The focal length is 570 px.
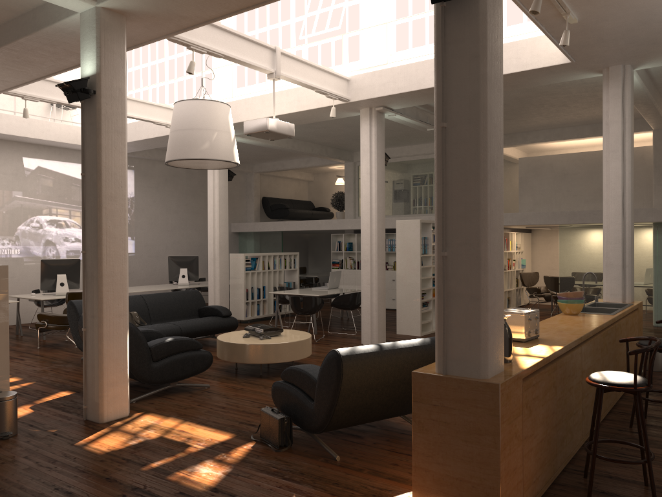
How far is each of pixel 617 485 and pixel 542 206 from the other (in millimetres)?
12691

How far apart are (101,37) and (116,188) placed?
1.81 meters

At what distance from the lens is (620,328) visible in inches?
309

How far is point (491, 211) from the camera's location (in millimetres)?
4143

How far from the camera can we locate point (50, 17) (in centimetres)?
745

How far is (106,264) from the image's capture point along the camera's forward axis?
6932 millimetres

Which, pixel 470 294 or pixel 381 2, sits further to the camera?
pixel 381 2

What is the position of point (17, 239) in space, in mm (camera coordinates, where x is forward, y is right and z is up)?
(15677, -8583, 256)

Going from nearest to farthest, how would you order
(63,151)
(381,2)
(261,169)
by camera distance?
(381,2) → (63,151) → (261,169)

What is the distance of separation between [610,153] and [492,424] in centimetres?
690

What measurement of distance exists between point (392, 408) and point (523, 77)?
6.63 meters

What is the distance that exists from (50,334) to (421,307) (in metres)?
8.15

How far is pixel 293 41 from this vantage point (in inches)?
543

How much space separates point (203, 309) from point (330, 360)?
7.63 meters

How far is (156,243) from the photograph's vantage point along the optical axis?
19.4 meters

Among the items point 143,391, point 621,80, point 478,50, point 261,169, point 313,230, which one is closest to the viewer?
point 478,50

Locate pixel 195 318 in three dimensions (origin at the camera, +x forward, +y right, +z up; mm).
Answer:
(12618, -2981, -1530)

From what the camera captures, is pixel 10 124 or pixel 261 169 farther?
pixel 261 169

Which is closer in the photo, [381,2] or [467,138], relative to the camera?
[467,138]

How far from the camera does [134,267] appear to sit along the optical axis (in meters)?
18.7

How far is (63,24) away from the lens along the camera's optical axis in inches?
292

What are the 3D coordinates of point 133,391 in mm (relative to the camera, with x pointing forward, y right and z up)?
(8389, -2890, -2095)

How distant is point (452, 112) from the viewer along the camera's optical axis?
4202 millimetres
